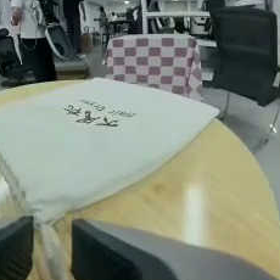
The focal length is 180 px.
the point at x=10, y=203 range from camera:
13.5 cm
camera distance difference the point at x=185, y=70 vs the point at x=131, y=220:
121.8 cm
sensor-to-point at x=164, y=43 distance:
128.2 cm
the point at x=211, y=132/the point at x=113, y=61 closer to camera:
the point at x=211, y=132
